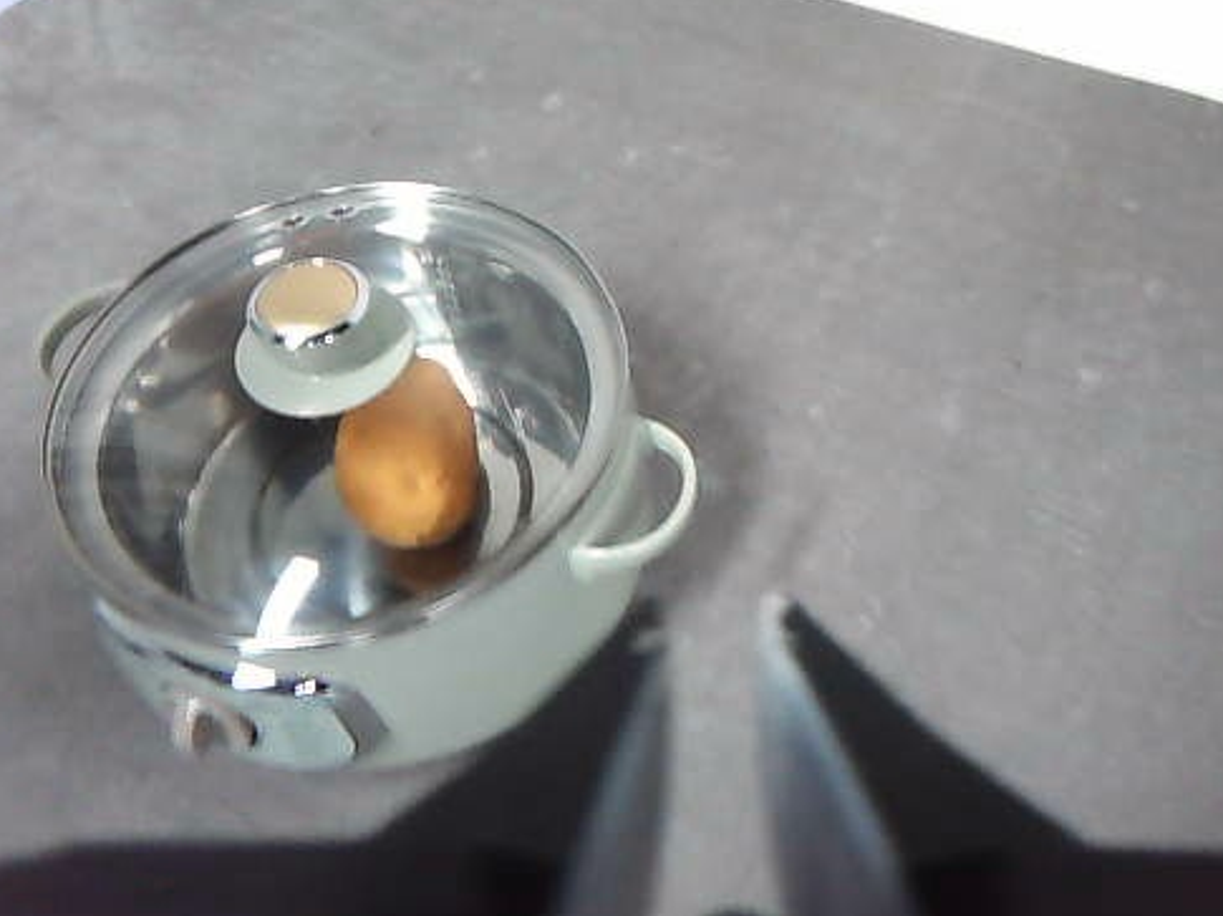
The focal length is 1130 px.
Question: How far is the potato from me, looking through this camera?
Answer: 49.7 cm

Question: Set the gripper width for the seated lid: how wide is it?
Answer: 23.6 cm

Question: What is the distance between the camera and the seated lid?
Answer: 43.9 cm

